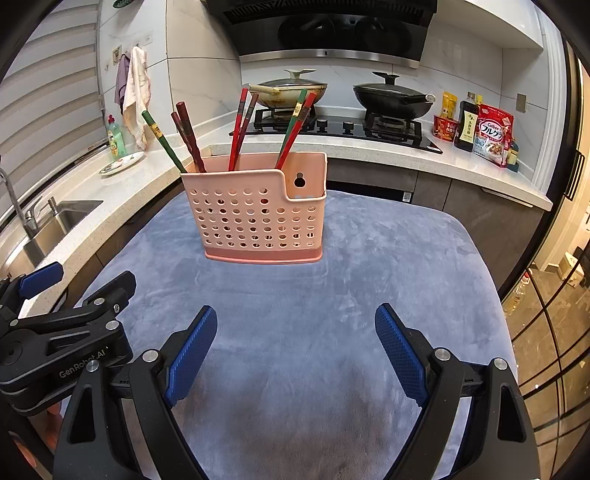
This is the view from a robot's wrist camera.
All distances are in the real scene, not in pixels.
**Please determine how far apart point x=420, y=340 and point x=266, y=254 are. Roughly is fine.**
10 inches

**So how far away from us is point x=207, y=141 in this picture? Roughly is fine.**
28 inches

**Could you figure out which of point x=420, y=340 and point x=266, y=254 is farther away?**
Point x=266, y=254

**Estimate depth: point x=487, y=177. Roughly is fine.**
20 inches

**Tell me the distance from the viewpoint to point x=347, y=423. Roughly is fine.**
7 inches

**How far is point x=363, y=309 from where the picture was taken? Roughly is fine.**
11 inches

**Estimate the distance between the camera and point x=248, y=353. Roughly is fine.**
9 inches

